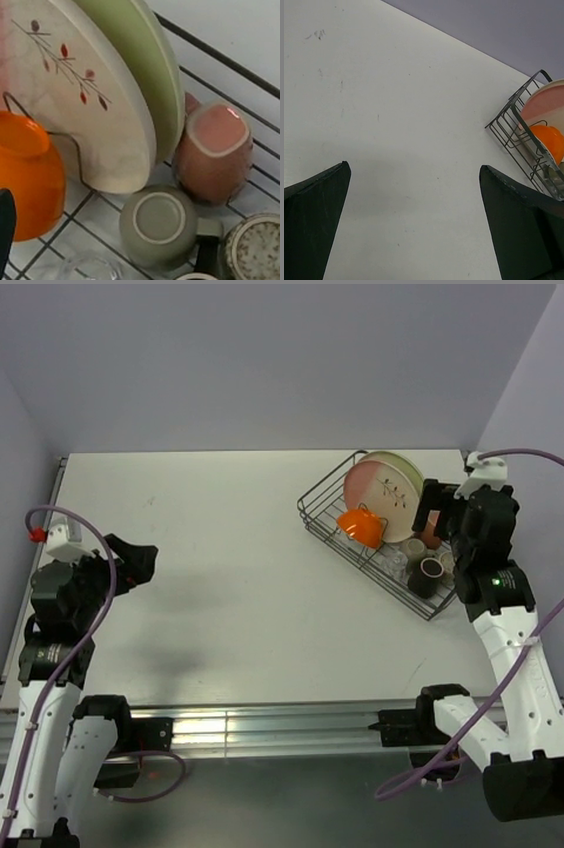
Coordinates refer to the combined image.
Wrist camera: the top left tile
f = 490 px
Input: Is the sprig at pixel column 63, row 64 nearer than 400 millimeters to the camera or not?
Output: yes
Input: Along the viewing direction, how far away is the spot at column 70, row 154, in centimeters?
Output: around 39.2 centimeters
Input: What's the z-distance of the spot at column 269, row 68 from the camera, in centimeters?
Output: around 49.6 centimeters
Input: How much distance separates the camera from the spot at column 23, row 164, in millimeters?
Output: around 346 millimeters
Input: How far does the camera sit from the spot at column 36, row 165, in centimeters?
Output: around 35.3 centimeters
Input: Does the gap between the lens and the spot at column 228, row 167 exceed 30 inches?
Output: no
